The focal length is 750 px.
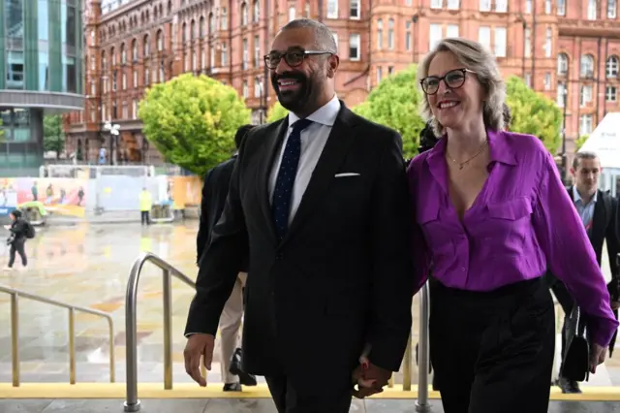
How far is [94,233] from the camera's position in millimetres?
28438

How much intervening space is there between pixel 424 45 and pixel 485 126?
53017 millimetres

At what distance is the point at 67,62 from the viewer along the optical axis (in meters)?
51.4

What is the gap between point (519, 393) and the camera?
237cm

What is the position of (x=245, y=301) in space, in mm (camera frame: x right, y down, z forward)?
(-225, 334, 2607)

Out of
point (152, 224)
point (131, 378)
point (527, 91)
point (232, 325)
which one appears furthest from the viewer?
point (527, 91)

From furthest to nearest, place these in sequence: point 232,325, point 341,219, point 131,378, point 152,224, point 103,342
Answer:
point 152,224 → point 103,342 → point 232,325 → point 131,378 → point 341,219

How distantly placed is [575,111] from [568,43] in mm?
5385

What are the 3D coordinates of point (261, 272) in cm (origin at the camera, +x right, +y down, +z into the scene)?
(-16, 22, 250)

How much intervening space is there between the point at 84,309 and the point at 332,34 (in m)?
6.50

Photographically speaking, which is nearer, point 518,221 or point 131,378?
point 518,221

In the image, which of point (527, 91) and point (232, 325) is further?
point (527, 91)

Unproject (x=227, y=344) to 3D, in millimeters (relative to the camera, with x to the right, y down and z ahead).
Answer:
(-577, 961, 5195)

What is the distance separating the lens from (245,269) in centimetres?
283

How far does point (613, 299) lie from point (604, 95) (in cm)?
5838

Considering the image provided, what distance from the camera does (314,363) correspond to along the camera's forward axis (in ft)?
7.98

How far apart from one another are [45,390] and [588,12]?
2393 inches

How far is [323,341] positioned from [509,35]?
5525 cm

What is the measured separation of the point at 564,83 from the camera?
57438mm

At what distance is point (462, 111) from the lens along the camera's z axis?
2539mm

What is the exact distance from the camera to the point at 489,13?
5397 centimetres

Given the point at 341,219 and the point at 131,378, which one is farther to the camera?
the point at 131,378

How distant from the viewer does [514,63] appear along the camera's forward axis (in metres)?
54.8
